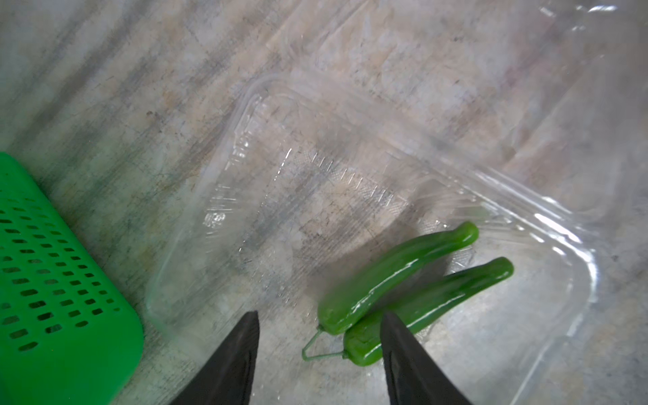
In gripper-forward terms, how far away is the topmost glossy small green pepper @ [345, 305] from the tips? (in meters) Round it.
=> 0.03 meters
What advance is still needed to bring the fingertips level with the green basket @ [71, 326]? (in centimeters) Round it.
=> 2 centimeters
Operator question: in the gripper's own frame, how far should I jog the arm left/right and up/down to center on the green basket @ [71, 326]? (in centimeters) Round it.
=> Left: 14 centimeters / down: 3 centimeters
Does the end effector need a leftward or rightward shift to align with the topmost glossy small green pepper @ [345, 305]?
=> Right
